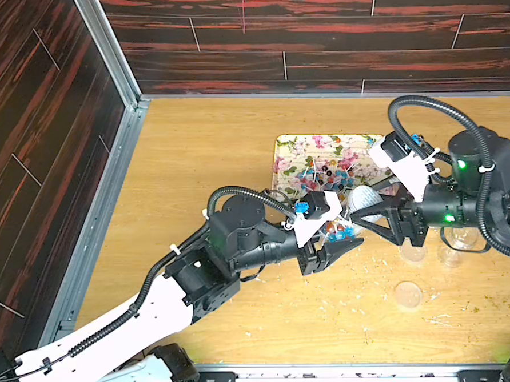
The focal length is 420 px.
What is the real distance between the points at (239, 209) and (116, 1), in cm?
71.5
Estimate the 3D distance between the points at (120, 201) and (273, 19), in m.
0.578
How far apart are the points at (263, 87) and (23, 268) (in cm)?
71.4
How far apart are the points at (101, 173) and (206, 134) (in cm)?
28.9
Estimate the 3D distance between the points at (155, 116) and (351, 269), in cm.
70.0
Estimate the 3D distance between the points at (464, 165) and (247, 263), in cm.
32.4
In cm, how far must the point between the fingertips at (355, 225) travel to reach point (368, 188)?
7.8
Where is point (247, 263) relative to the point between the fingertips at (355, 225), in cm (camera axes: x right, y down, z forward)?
-16.0, 3.7, -7.5
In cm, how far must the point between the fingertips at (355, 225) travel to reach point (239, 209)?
20.7
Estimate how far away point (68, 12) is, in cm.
96.4
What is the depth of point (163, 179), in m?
1.040
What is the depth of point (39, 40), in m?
0.849
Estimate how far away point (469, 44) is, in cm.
110.1
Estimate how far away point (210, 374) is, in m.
0.768
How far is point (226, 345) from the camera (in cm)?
80.9
